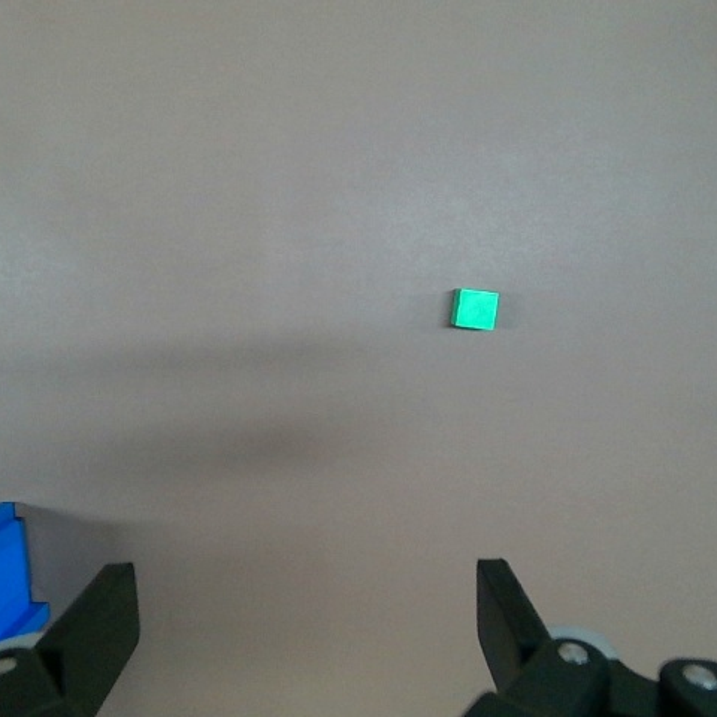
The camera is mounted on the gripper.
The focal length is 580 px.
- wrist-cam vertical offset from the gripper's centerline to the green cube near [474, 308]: up 6.5 cm
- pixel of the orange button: no orange button in this image
